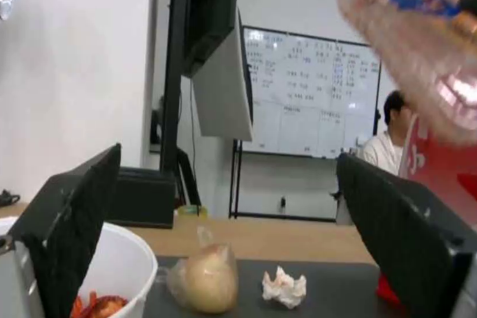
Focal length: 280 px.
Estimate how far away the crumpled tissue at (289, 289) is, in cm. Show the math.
Real size ~ 7.1 cm
Opposite edges: (262, 279), (305, 295)
Apparent size = sqrt((305 - 262)**2 + (295 - 279)**2) = 46 px
Distance from the camera = focal length * real size / apparent size = 280 * 7.1 / 46 = 43.2 cm
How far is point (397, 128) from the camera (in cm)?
211.2
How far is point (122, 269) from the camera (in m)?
0.339
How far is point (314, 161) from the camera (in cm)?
329.7
